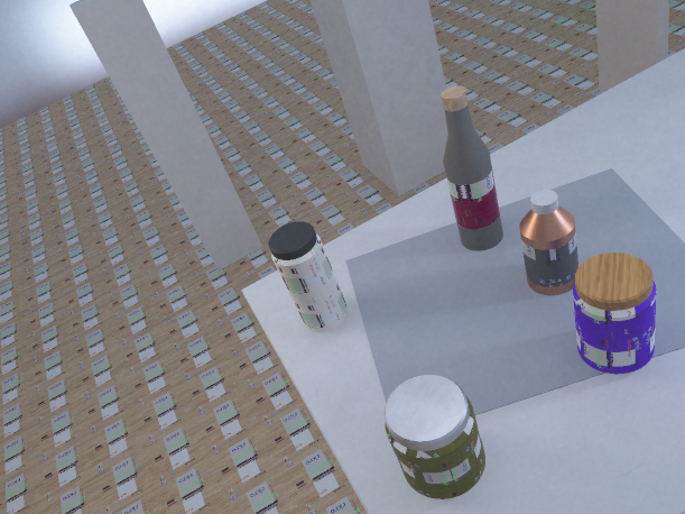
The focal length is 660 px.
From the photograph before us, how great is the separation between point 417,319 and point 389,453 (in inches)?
7.87

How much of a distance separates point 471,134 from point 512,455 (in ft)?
1.269

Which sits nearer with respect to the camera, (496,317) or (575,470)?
(575,470)

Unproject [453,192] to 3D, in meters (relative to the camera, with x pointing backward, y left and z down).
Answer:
(-0.874, -0.147, -0.085)

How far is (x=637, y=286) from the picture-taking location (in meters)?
0.645

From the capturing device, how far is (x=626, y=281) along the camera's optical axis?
65.5 cm

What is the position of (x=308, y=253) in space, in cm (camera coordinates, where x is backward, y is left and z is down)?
(-81.0, 4.1, -0.5)

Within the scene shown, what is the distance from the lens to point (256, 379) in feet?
6.918

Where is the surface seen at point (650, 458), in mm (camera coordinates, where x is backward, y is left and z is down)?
(-633, -299, 195)

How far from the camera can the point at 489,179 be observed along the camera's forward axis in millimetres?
856

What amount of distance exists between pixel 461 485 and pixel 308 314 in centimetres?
31.3

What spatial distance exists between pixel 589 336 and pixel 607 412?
0.266 ft

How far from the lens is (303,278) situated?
82.2cm

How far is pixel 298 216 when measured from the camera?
273.9 centimetres

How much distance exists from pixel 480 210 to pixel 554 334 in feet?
0.642

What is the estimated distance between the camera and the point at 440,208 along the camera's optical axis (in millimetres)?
1023

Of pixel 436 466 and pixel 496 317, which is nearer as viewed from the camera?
pixel 436 466

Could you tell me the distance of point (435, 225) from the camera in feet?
3.265

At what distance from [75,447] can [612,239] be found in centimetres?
186.9

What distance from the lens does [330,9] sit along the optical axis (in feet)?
7.499
